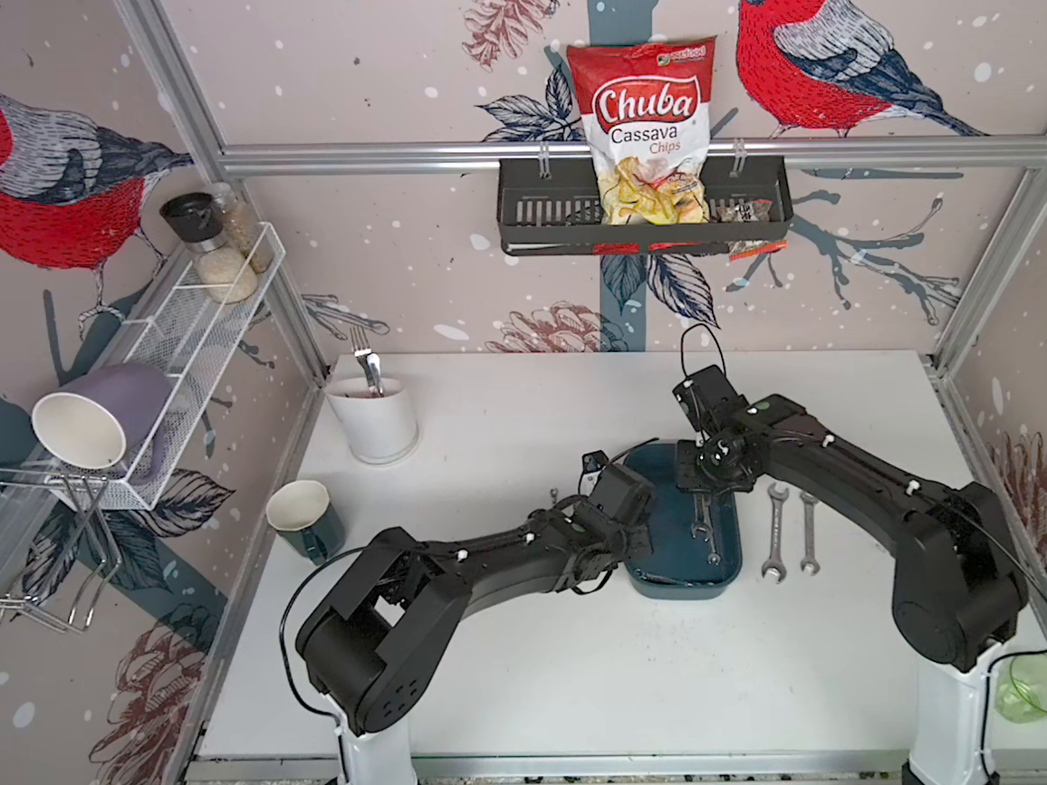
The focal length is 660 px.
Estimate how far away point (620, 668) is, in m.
0.877
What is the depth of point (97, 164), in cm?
76.2
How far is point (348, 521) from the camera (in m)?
1.017
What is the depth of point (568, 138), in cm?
97.3
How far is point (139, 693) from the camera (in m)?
0.812
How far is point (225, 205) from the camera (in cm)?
85.7
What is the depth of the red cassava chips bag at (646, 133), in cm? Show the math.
Endpoints: (583, 138), (708, 128)
Physical size ≈ 16.1 cm
Apparent size = √((708 - 583)² + (138 - 128)²) = 125 px
Distance = focal length · physical size / apparent size = 660 · 16.1 / 125 = 85.0 cm
